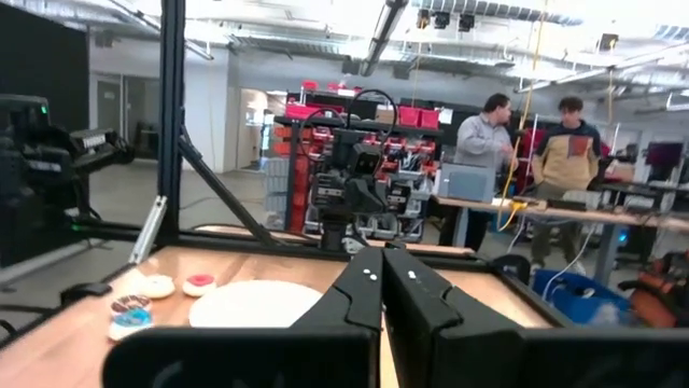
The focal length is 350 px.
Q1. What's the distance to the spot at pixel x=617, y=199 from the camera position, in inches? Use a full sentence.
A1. The range from the camera to the spot at pixel x=617, y=199 is 123.8 in.

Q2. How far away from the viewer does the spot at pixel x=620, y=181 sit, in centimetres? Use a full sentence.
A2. Relative to the camera, the spot at pixel x=620, y=181 sits at a depth of 317.4 cm.

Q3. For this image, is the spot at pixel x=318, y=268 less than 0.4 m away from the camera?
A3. No

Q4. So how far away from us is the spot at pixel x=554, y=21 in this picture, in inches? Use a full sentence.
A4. In this image, the depth of the spot at pixel x=554, y=21 is roughly 136.8 in.

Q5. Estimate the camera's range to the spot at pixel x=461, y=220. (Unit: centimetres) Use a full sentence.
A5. The estimated depth of the spot at pixel x=461, y=220 from the camera is 226.0 cm.

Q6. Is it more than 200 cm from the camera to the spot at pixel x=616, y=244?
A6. Yes

